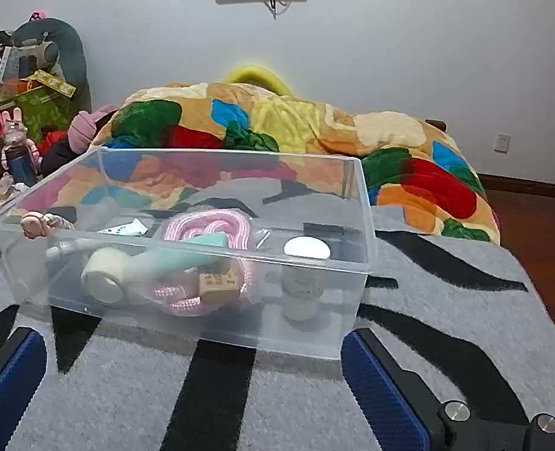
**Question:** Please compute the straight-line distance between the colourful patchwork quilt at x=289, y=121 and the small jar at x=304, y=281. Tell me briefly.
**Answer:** Just about 74.6 centimeters.

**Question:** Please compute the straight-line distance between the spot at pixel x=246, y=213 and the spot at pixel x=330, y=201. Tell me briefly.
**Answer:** Just about 7.9 centimeters.

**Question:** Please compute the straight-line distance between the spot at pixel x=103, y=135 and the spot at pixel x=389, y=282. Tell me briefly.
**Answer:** Just about 73.6 centimeters.

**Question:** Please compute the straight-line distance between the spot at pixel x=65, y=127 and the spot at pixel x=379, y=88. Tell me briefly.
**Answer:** Just about 157.5 centimeters.

